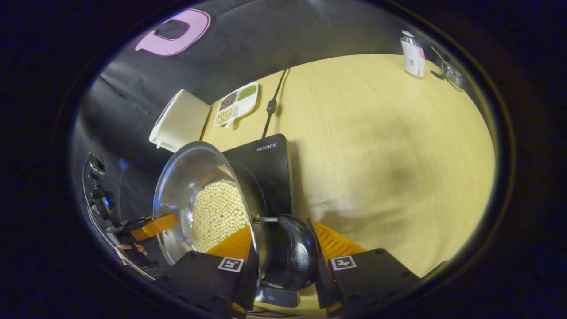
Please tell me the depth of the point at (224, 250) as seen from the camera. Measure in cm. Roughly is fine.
8
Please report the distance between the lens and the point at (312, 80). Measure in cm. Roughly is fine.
31
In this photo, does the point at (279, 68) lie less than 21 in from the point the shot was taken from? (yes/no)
Yes
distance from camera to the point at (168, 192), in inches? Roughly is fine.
8
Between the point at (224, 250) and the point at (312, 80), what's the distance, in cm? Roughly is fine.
40
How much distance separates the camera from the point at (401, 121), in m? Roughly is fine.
0.18
